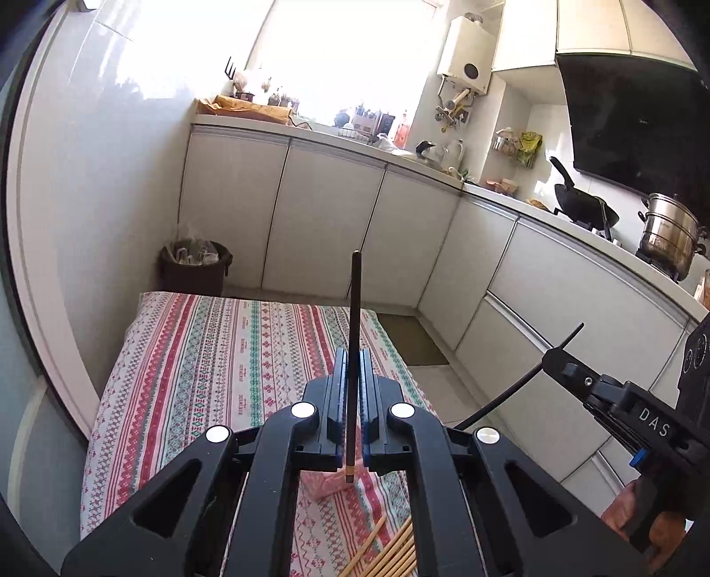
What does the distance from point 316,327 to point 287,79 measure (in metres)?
1.482

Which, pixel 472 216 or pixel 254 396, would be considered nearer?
pixel 254 396

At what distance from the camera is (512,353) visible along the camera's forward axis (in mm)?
822

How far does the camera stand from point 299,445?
66 mm

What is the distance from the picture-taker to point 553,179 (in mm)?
1138

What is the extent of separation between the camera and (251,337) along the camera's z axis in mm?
522

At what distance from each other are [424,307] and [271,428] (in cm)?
135.0

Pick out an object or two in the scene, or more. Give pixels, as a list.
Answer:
- black chopstick (354, 310)

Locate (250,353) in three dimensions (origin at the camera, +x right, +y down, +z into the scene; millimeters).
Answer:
(-200, 119, 484)

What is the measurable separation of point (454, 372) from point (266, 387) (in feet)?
3.070

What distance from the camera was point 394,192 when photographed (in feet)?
3.552

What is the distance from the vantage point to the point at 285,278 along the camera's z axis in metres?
1.149

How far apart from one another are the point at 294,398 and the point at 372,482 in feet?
0.620

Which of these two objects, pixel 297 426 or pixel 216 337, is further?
pixel 216 337

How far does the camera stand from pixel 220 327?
0.510 metres

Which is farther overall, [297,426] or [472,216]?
[472,216]

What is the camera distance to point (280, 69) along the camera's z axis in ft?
3.868

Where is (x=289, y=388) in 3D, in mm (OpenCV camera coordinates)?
(-113, 168, 443)
